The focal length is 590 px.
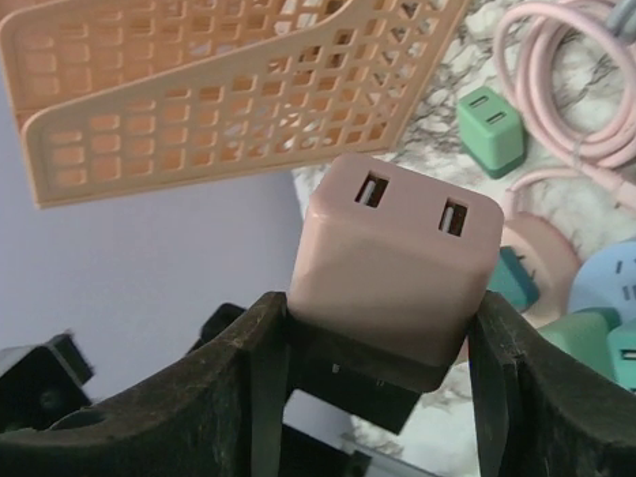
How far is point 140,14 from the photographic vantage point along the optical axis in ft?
1.33

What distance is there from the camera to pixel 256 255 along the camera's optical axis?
2.445 feet

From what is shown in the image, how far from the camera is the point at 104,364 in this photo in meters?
0.67

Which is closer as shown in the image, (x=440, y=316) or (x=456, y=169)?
(x=440, y=316)

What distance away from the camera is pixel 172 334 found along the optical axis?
0.70 meters

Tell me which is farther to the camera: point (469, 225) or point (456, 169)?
point (456, 169)

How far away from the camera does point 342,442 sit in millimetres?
765

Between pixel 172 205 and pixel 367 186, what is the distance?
0.61m

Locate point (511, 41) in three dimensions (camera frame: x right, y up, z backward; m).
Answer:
(0.124, 0.126, -0.362)

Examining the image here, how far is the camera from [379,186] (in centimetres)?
13.1

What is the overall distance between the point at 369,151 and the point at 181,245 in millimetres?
302

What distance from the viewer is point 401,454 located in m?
0.63

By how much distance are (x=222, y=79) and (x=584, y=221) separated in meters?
0.24

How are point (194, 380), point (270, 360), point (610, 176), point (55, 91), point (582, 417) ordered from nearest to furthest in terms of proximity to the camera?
1. point (582, 417)
2. point (194, 380)
3. point (270, 360)
4. point (610, 176)
5. point (55, 91)

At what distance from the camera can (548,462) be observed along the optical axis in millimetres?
68

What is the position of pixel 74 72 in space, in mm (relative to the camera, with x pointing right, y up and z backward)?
(-163, 113, -429)

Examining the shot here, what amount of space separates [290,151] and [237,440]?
0.38 metres

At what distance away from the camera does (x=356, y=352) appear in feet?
0.45

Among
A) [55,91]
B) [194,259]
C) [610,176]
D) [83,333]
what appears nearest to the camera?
[610,176]

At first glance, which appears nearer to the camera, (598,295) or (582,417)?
(582,417)

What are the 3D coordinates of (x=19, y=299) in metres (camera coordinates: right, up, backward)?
(-0.298, -0.061, -0.651)

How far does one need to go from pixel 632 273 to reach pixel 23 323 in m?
0.59

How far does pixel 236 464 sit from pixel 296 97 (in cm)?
35.3
